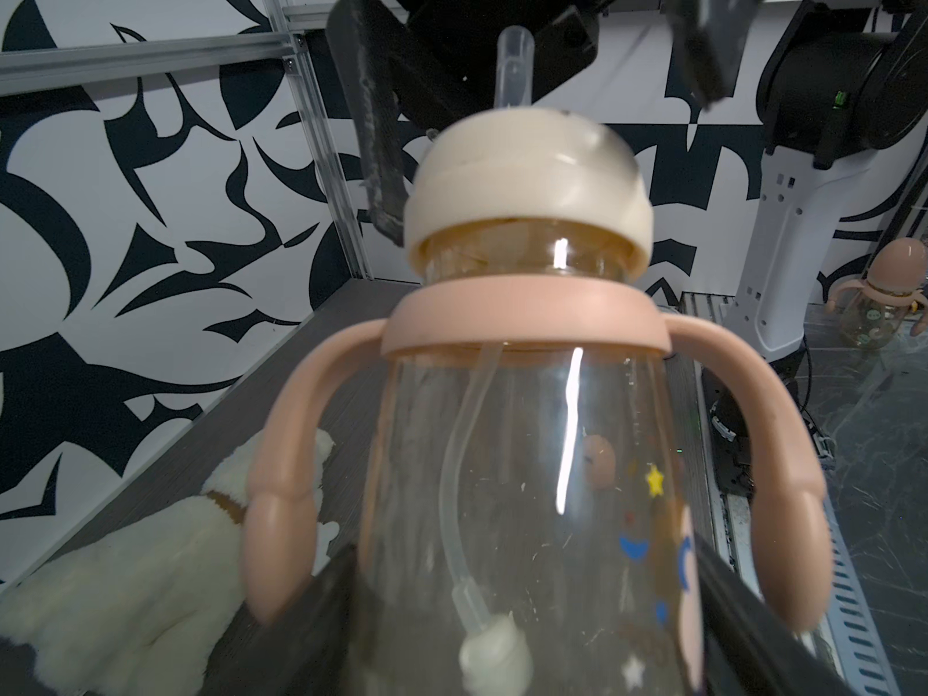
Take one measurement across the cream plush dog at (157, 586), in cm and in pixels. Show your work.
Actual size: about 12.8 cm
Endpoints: (122, 528), (206, 665)
Size in pixels = sqrt((206 - 122)^2 + (665 - 528)^2) = 161 px
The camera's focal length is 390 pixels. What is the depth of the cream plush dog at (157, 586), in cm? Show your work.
Depth = focal length * actual size / size in pixels = 390 * 12.8 / 161 = 31.0 cm
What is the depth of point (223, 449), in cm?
53.2
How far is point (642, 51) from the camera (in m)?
0.580
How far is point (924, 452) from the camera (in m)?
0.481
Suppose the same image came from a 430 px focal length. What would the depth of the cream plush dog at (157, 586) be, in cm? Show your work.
Depth = focal length * actual size / size in pixels = 430 * 12.8 / 161 = 34.2 cm
